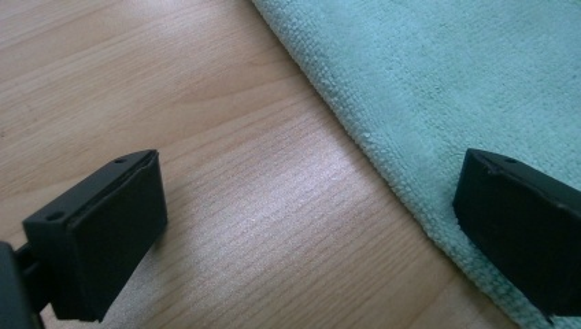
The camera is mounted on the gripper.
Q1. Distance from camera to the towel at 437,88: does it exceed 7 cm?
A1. yep

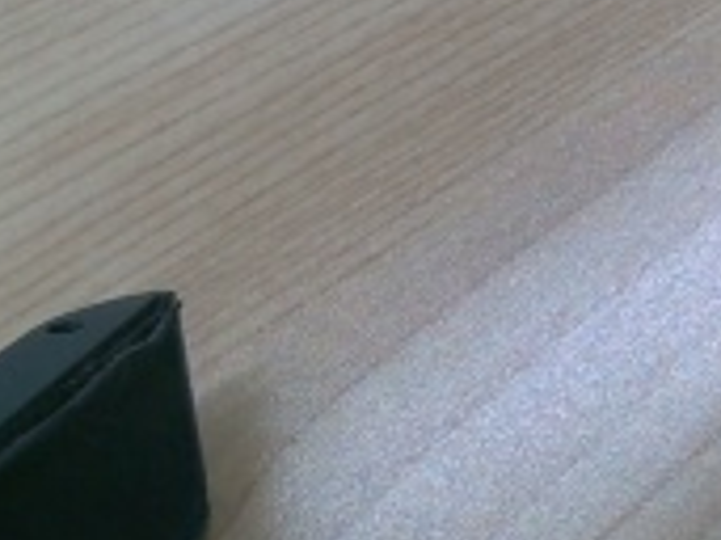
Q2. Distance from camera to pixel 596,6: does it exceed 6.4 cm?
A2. yep

